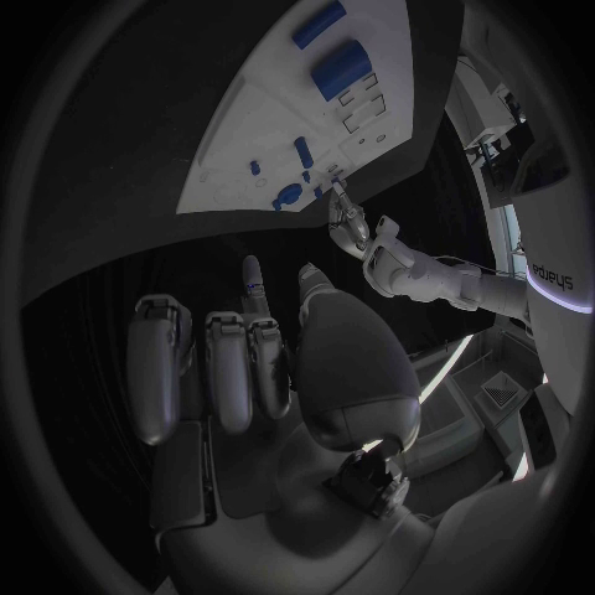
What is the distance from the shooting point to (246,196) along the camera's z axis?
0.313 metres

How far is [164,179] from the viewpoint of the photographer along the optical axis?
0.169 m

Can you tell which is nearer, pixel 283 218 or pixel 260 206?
pixel 260 206

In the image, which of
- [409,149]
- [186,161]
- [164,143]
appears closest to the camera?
[164,143]

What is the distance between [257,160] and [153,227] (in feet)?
0.723

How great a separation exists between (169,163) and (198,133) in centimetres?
5.2

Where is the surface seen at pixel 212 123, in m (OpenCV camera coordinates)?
(-0.091, -0.157, 0.136)

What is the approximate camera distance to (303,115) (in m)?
0.173

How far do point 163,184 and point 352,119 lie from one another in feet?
0.937

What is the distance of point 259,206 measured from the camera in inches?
14.95

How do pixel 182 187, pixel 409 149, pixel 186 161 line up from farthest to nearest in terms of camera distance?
1. pixel 409 149
2. pixel 182 187
3. pixel 186 161

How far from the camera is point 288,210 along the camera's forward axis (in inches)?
18.98

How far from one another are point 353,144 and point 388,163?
0.234 meters

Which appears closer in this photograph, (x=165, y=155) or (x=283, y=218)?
(x=165, y=155)

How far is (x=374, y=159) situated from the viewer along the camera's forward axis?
1.178ft

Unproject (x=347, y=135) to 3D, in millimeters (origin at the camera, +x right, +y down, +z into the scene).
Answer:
(99, -235, 240)

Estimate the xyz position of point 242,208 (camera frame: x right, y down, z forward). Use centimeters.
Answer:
(-11.7, -16.2, 35.4)

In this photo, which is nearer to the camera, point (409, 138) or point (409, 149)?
point (409, 138)

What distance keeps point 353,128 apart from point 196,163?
237 millimetres

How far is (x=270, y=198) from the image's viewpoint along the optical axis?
1.217ft

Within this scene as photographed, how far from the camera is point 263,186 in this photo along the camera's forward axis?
12.09 inches

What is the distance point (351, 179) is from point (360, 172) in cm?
3.1

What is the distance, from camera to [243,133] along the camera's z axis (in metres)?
0.157
